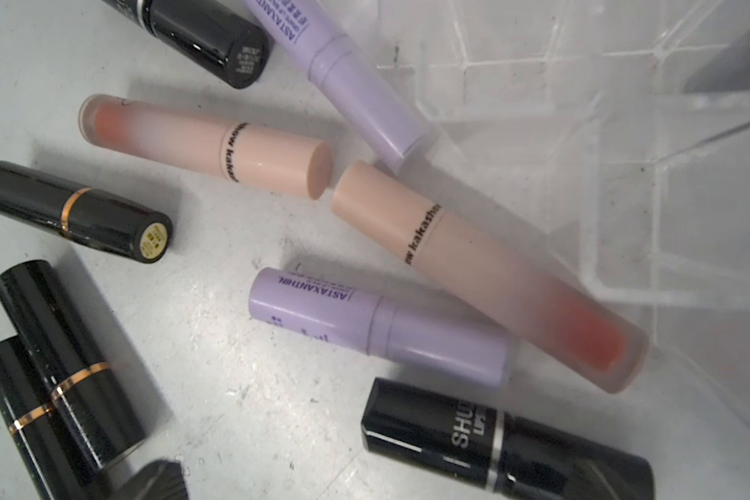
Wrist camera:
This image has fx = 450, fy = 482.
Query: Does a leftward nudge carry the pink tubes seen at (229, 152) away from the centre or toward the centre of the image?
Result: away from the centre
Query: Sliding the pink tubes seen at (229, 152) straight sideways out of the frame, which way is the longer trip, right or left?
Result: right
